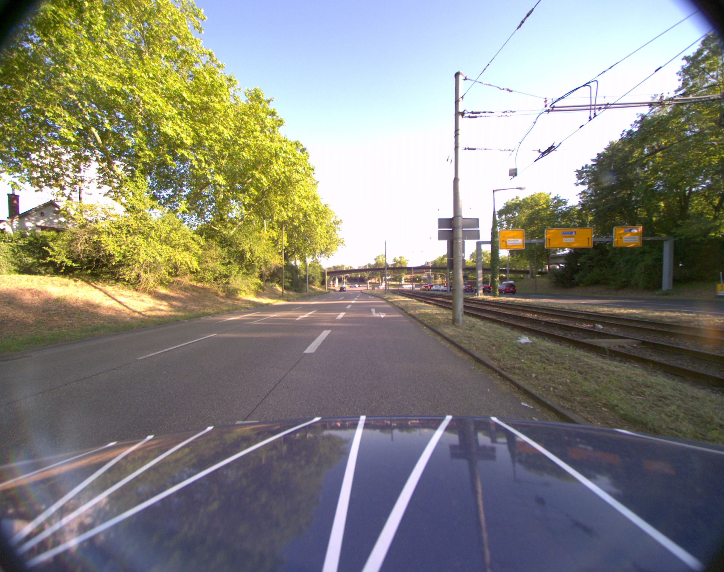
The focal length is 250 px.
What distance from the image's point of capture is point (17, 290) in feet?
36.0

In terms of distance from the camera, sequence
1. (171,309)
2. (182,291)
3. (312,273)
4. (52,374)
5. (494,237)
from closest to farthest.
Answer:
(52,374) → (171,309) → (182,291) → (494,237) → (312,273)

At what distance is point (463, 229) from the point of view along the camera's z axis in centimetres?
834

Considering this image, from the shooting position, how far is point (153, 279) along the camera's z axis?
1524cm

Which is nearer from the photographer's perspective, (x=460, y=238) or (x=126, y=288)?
(x=460, y=238)

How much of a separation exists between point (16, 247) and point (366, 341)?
22.0m

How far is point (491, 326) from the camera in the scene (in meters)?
9.77

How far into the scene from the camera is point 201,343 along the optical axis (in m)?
8.03

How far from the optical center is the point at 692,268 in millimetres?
24903

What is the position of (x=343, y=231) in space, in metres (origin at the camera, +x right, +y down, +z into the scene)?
(-5.63, -15.99, 71.20)

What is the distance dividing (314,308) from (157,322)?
9.35 metres

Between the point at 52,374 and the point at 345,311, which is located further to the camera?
the point at 345,311

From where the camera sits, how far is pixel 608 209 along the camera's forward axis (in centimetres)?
3232

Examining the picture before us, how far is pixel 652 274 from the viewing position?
27651 millimetres

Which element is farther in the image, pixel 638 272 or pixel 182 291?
pixel 638 272

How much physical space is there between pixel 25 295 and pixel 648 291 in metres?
48.5

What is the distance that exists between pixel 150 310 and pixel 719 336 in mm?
22982

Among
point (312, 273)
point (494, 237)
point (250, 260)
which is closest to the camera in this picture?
point (494, 237)

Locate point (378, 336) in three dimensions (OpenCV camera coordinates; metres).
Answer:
(0.47, 1.53, 8.18)

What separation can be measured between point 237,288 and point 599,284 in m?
45.5

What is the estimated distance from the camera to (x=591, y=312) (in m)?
12.4

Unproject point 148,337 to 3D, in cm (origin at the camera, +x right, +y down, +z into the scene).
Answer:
(-791, 180, 936)

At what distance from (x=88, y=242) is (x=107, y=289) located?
3853 mm
